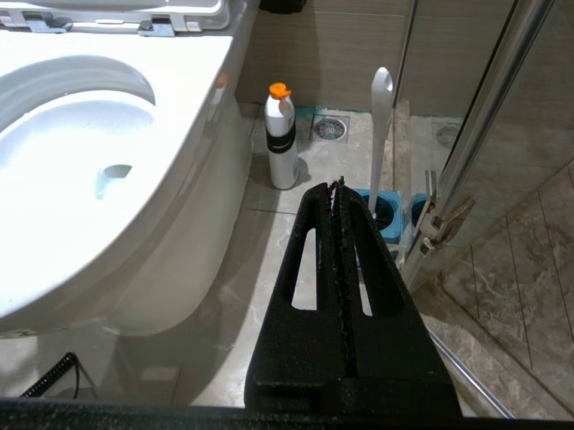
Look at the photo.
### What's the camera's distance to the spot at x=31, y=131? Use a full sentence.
The distance between the lens and the spot at x=31, y=131 is 61 cm.

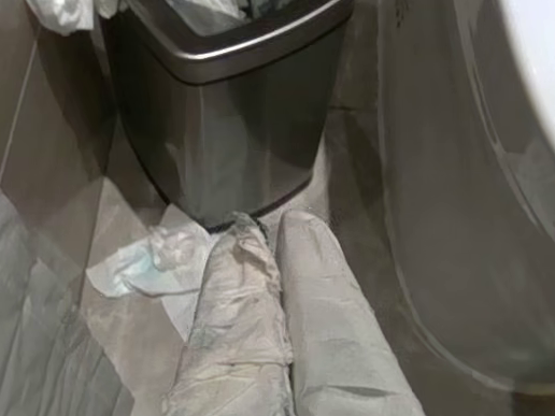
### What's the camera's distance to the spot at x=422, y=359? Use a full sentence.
The distance between the lens and the spot at x=422, y=359 is 77 cm.

